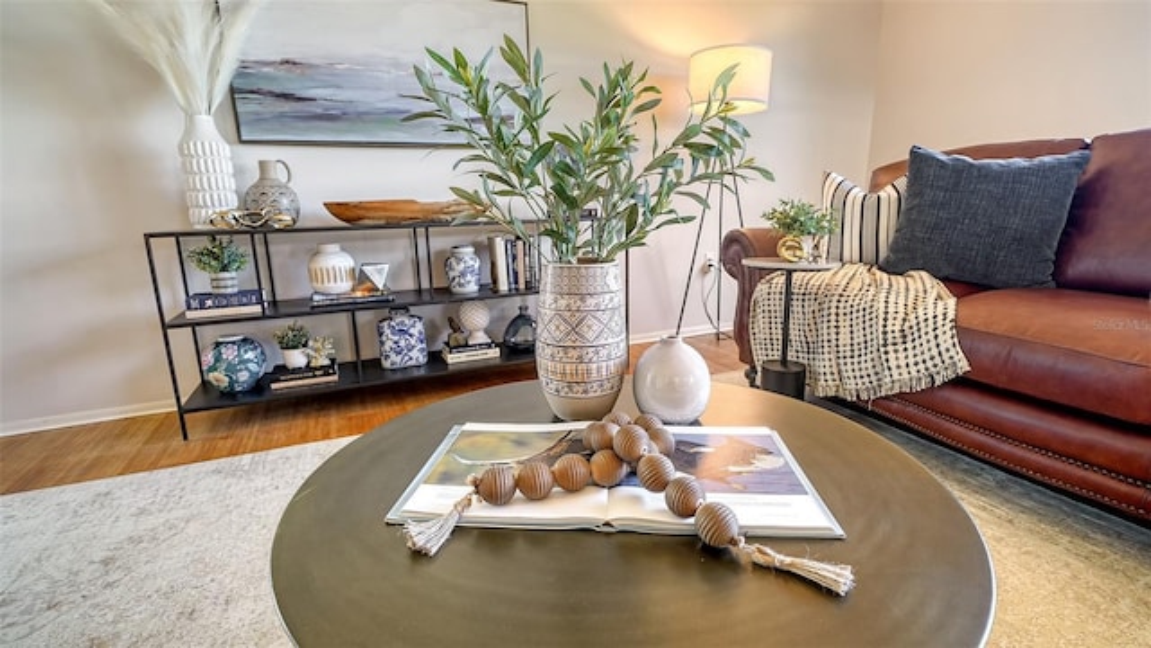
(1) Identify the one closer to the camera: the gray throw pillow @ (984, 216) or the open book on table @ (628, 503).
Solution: The open book on table, by the look of it.
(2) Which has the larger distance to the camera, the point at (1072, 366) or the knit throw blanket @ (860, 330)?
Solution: the knit throw blanket @ (860, 330)
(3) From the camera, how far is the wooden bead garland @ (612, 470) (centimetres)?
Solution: Estimated at 85.1 centimetres.
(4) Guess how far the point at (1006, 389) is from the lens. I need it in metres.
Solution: Somewhere near 1.409 metres.
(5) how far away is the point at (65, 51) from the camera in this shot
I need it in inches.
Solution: Approximately 73.3 inches.
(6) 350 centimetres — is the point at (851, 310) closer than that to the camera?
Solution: Yes.
